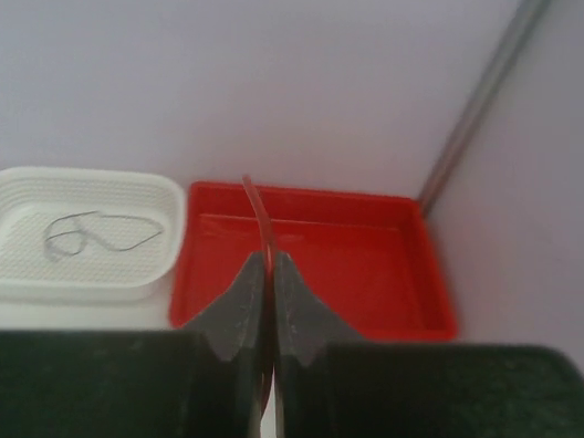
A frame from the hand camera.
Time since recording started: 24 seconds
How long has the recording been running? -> It has been running for 24 seconds.
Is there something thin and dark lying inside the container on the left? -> Yes, a thin, dark, looped strand is lying in it.
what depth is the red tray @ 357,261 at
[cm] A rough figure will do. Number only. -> 82
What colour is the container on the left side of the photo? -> White
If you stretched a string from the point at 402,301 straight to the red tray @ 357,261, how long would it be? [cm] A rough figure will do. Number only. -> 11
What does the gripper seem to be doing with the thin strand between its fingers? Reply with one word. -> Holding
